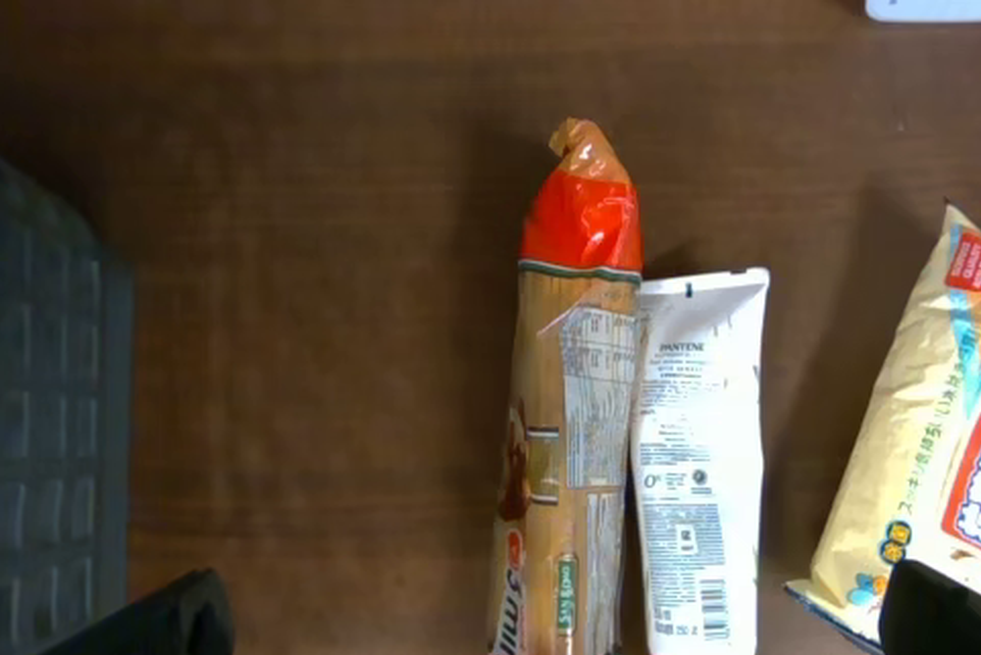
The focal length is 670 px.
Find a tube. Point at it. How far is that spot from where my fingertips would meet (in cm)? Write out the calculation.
Where the fingertips would meet: at (554, 603), depth ≈ 9.5 cm
Tube: at (696, 441), depth ≈ 31.8 cm
Ahead = object depth - fingertip depth = 31.8 - 9.5 = 22.3 cm
Right of the fingertips ≈ 6.6 cm
Down from the fingertips ≈ 0.1 cm
Total distance = √(ahead² + right² + down²) = √(22.3² + 6.6² + 0.1²) = 23.3 cm
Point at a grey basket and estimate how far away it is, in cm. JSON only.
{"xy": [17, 286], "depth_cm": 26.9}
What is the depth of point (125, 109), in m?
0.380
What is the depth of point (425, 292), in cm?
36.3
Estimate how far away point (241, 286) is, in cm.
36.6
